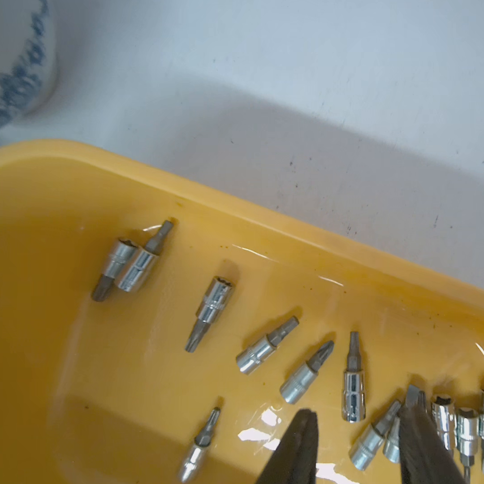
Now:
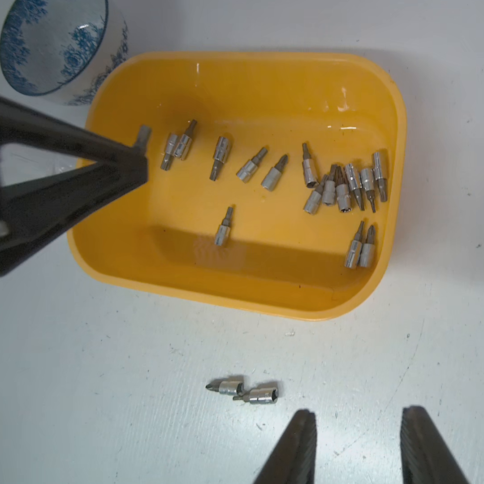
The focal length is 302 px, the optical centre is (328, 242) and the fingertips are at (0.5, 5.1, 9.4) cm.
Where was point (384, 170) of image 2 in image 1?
out of view
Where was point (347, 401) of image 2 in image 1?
out of view
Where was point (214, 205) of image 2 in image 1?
[186, 390]
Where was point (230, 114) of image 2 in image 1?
[239, 237]
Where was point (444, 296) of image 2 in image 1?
out of view
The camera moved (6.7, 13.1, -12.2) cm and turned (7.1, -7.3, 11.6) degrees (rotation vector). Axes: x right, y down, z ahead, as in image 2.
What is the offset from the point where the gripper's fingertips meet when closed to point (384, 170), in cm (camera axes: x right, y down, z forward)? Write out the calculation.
In image 1: out of view, so can't triangulate
Depth by eye ≈ 24.5 cm
Right of the camera ≈ 4.5 cm
Down from the camera ≈ -5.5 cm
Offset = (right, down, depth) − fingertips = (4.5, -5.5, 24.5) − (0.5, 5.1, 9.4) = (4.0, -10.6, 15.1) cm
Between the fingers? no
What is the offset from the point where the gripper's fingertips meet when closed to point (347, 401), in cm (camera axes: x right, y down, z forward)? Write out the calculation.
In image 1: out of view, so can't triangulate
Depth by eye ≈ 23.2 cm
Right of the camera ≈ 1.4 cm
Down from the camera ≈ 11.4 cm
Offset = (right, down, depth) − fingertips = (1.4, 11.4, 23.2) − (0.5, 5.1, 9.4) = (0.9, 6.3, 13.8) cm
Between the fingers? no
